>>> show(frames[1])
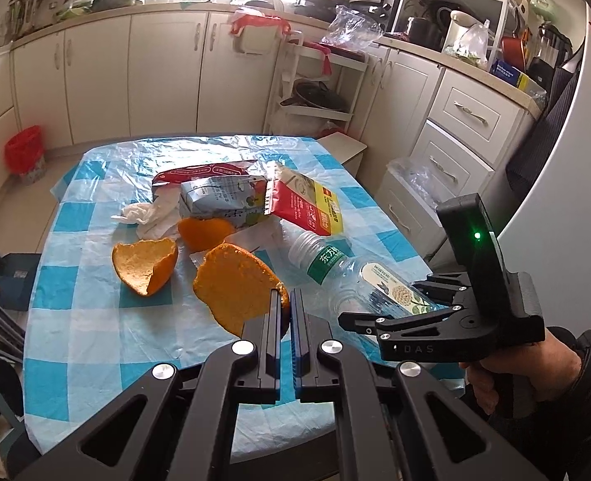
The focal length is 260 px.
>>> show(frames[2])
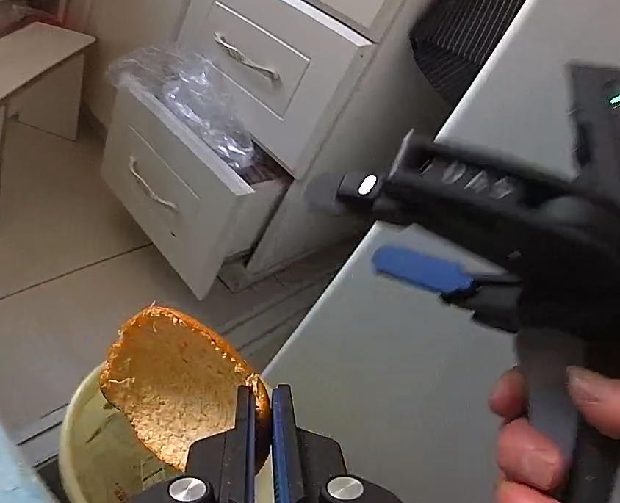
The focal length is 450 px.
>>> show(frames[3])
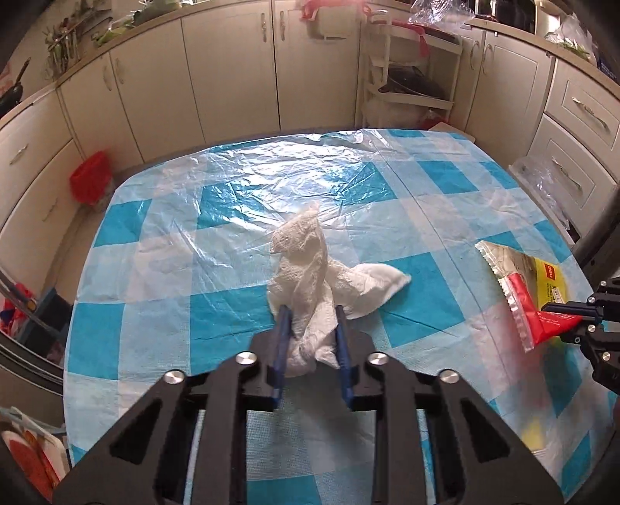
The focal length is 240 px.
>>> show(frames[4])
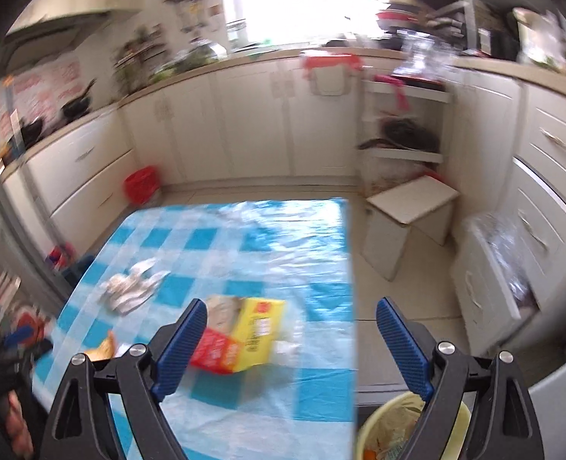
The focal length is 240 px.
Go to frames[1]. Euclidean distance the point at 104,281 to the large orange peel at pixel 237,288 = 185 mm
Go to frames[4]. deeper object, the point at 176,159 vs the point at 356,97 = The point at 176,159
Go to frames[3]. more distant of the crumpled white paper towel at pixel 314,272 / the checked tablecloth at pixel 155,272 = The checked tablecloth
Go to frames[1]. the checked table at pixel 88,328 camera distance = 169 mm
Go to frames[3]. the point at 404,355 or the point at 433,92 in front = The point at 404,355
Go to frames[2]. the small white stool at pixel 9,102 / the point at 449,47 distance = 638 mm
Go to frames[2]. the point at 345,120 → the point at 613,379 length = 517 mm
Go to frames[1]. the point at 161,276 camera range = 210 mm
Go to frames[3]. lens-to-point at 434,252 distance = 156 mm
